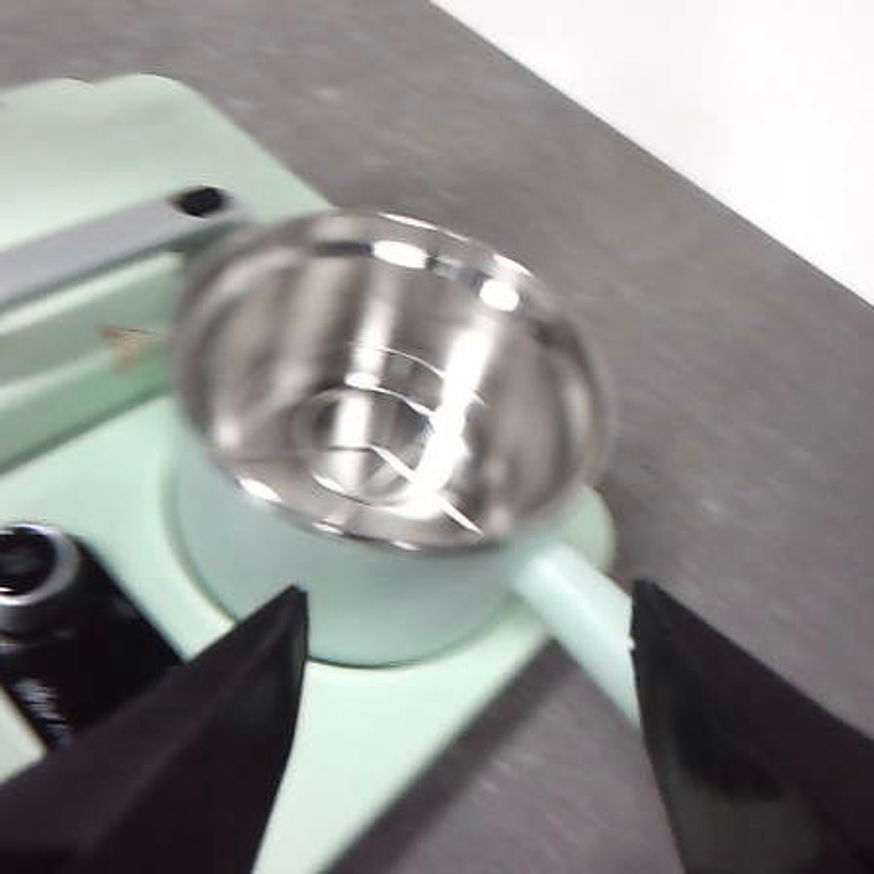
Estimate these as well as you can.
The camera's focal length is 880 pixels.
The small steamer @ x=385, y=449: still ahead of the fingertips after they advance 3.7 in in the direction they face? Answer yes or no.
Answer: yes
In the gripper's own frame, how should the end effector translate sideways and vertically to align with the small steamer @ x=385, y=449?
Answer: 0.034 m to the left, then 0.072 m down
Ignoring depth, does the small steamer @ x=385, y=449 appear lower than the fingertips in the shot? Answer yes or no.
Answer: no
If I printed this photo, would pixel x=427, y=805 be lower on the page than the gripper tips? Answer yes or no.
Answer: yes
